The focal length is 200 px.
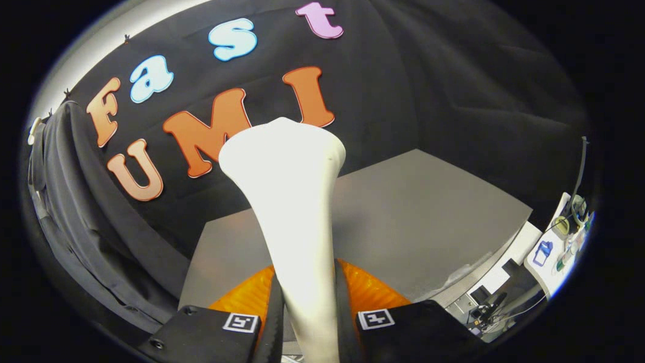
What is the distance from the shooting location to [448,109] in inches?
30.99

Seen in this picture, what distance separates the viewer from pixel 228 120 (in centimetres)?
71.8

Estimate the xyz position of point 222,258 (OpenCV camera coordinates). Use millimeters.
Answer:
(-165, 150, 281)

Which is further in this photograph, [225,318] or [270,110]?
[270,110]

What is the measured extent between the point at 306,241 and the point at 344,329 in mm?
61

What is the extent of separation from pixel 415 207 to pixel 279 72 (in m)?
0.791

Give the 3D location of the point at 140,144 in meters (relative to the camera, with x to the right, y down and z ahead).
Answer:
(-0.800, -0.195, 0.590)

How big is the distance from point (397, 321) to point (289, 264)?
7.2cm

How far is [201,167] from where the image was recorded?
0.748m

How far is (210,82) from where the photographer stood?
62.4cm

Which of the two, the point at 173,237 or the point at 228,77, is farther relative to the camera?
the point at 173,237

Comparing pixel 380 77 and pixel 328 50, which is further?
pixel 380 77

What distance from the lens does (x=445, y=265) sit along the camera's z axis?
6.97 inches

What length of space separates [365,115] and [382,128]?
4.96 inches

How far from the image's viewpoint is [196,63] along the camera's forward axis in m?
0.560

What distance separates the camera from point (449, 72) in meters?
0.660

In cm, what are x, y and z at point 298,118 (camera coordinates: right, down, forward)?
(-10.4, -31.7, 83.4)

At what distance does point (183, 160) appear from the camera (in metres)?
0.704

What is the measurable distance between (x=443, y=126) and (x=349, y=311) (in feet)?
3.564

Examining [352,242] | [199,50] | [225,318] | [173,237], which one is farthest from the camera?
[173,237]

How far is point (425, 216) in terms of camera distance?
0.844 feet

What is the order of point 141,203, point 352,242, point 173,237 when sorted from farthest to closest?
1. point 173,237
2. point 141,203
3. point 352,242

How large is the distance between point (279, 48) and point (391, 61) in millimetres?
592
